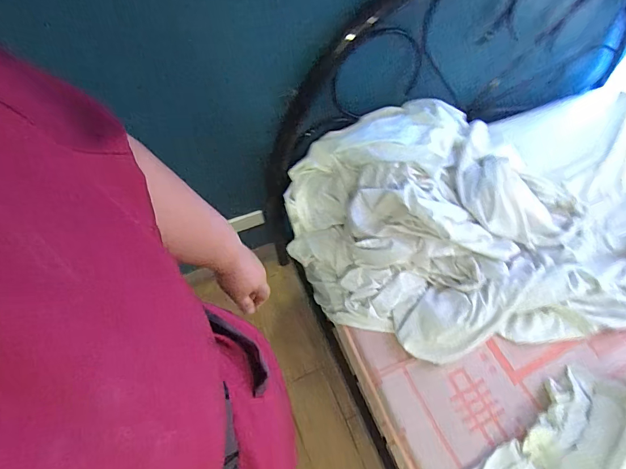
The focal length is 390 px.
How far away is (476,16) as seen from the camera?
950 millimetres

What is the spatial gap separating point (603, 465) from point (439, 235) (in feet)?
1.843

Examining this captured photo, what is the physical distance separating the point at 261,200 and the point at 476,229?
2.273ft

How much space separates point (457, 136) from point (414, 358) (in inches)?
23.00

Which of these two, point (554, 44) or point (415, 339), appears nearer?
point (415, 339)

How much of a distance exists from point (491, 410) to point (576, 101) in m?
1.196

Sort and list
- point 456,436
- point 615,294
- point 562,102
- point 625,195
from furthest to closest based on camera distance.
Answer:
point 562,102 > point 625,195 > point 615,294 > point 456,436

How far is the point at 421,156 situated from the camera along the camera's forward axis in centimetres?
93.9

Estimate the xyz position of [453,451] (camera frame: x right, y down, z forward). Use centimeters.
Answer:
(31.2, 48.1, 83.1)

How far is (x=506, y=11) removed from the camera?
976mm

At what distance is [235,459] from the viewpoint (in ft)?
0.938

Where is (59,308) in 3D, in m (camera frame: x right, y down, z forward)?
(-0.103, 0.030, 0.171)

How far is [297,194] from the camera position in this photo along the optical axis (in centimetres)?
106.7

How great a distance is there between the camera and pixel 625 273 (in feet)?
3.147

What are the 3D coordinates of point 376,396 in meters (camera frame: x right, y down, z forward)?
(0.155, 0.392, 0.927)

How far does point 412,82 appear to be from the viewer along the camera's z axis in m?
1.022

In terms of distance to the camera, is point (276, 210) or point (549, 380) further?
point (276, 210)

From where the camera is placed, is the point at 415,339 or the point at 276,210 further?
the point at 276,210

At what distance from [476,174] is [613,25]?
80.4 cm

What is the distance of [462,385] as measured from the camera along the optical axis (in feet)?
2.894

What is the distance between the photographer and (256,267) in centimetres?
64.1

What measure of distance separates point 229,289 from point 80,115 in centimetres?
39.0

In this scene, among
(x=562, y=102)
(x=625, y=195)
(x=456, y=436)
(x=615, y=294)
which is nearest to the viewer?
(x=456, y=436)
